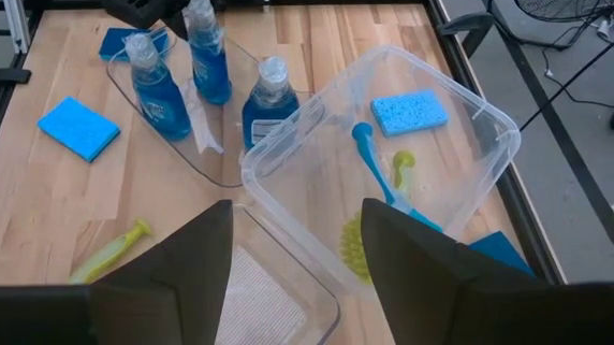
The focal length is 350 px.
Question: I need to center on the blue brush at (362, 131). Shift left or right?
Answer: right

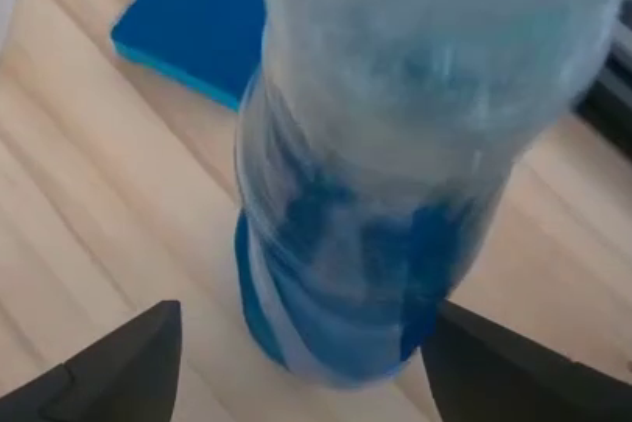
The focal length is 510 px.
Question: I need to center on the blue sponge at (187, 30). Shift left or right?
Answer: left

